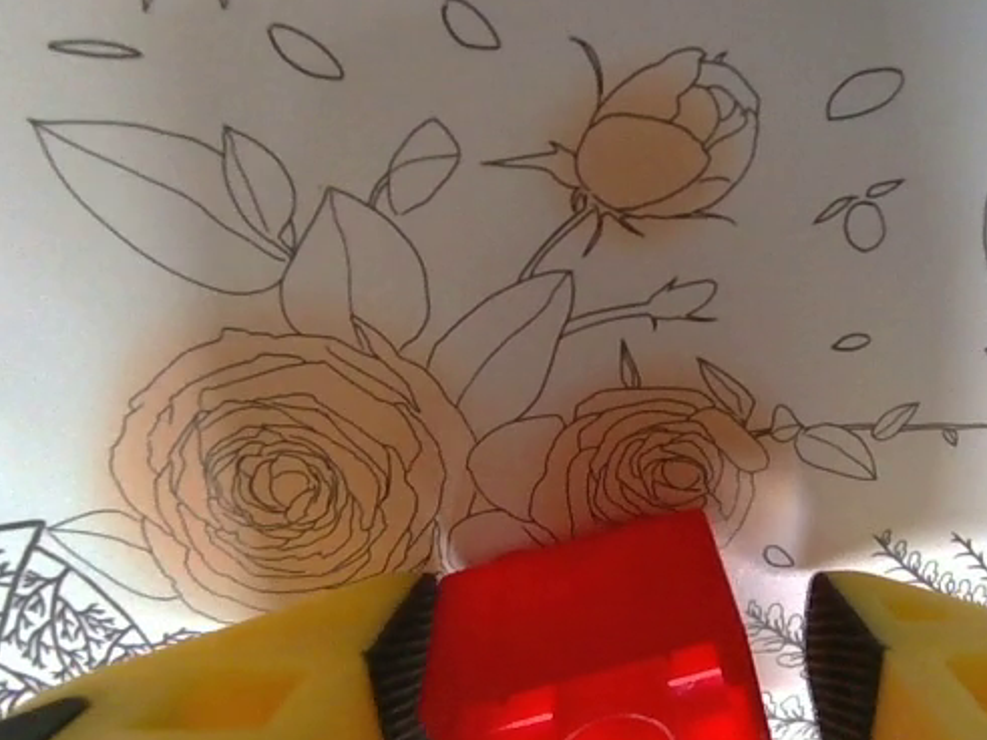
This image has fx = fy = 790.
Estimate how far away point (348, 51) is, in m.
0.074
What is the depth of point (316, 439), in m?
0.088
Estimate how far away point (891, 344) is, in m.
0.090
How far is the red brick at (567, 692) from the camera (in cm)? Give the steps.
True span ≈ 3.1 cm
Edges: (425, 726), (749, 651)
Span in pixels = √((749 − 425)² + (726 − 651)²) = 333 px
Depth = focal length × true span / span in pixels = 790 × 3.1 / 333 = 7.4 cm
